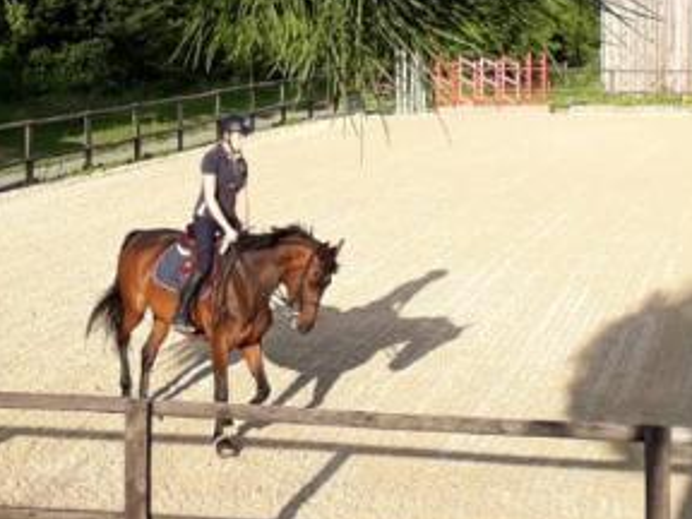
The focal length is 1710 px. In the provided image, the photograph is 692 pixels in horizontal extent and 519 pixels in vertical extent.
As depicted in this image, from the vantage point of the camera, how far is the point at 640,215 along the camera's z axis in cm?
1813

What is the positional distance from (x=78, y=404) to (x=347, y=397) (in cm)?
432

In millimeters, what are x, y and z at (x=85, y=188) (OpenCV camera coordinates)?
(-3235, -879, 20992)

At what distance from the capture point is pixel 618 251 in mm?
15314

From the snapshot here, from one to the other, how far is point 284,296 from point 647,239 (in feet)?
26.9

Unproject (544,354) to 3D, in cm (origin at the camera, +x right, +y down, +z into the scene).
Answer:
(120, 57, 1055)

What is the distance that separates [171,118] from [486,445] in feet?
84.5

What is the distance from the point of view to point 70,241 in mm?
15977

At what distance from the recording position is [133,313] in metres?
8.90

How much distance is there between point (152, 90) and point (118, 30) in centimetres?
3321

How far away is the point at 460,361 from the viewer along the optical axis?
10.4 meters

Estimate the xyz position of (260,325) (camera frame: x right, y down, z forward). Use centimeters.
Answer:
(-42, 32, 830)

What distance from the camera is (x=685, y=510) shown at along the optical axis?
7164mm

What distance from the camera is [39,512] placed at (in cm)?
513

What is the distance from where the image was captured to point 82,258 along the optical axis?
14.8 m

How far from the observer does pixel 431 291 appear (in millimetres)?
13011

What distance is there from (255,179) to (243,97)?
11212 mm

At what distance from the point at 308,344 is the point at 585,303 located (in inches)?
98.1
